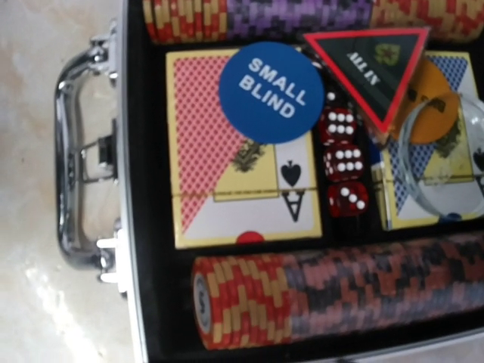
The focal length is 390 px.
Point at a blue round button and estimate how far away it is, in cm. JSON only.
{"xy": [271, 88], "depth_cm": 17.1}
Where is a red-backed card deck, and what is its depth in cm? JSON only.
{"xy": [243, 190], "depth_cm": 16.8}
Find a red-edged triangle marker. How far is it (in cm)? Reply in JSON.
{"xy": [373, 62], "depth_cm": 16.7}
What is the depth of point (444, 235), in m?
0.171
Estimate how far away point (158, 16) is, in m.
0.162
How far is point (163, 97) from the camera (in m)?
0.172
